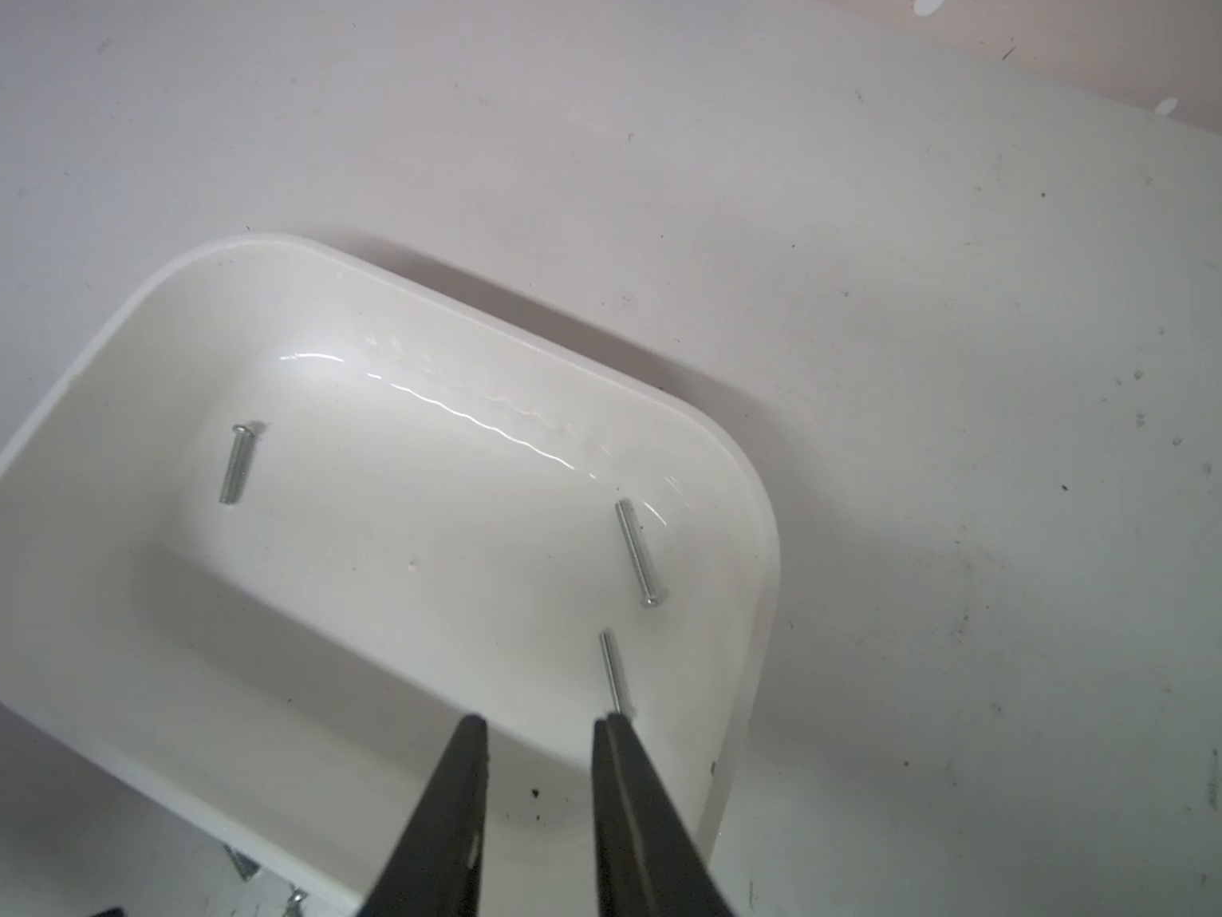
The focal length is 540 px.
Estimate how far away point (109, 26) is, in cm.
33.7
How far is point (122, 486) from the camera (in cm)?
22.3
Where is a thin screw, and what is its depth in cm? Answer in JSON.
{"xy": [241, 452], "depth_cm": 24.2}
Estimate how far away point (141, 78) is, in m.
0.323
